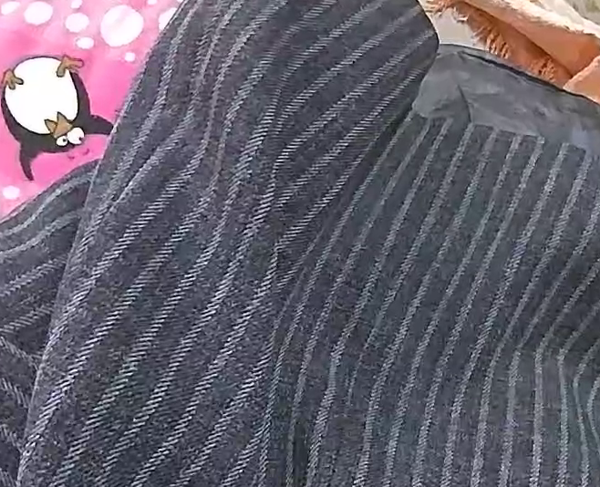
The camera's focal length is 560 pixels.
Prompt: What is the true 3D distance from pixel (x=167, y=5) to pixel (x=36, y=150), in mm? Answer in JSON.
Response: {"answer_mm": 99}

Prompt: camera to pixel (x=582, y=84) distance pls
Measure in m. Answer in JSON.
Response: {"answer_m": 0.639}

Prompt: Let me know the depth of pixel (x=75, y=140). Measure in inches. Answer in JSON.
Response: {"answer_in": 7.1}

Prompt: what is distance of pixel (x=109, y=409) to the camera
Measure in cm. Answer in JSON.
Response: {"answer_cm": 9.4}

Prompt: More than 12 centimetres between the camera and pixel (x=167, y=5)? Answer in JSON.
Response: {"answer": true}

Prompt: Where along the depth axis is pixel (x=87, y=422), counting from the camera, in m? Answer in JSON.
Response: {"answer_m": 0.091}

